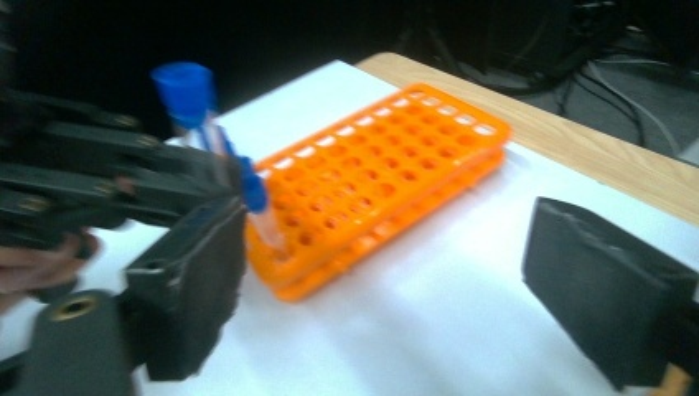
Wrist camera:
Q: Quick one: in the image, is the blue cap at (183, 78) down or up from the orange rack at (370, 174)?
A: up
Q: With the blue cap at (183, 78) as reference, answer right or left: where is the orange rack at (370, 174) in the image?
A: right
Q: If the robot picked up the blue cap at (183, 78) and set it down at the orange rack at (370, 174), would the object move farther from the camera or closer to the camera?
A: farther
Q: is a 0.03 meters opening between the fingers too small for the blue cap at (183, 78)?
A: no
